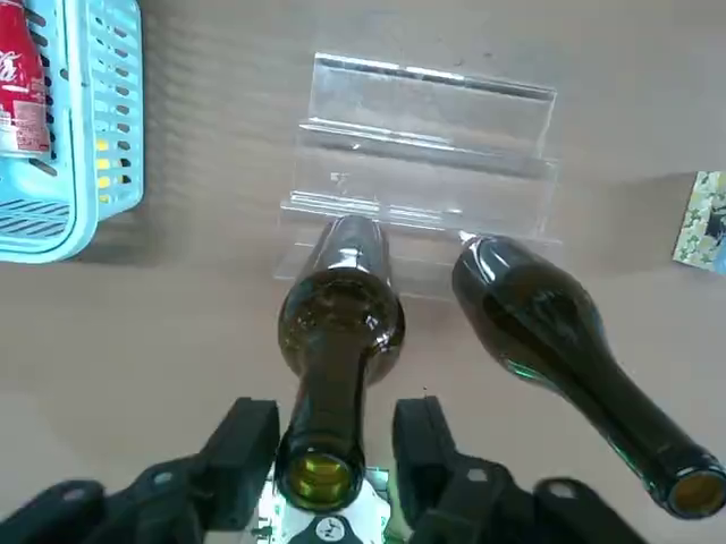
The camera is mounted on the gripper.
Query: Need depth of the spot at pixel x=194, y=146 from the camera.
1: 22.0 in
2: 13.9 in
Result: 1
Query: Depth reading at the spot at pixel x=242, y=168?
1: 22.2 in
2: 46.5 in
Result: 1
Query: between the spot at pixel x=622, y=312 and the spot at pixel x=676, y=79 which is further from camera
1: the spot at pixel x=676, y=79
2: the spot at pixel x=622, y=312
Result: 2
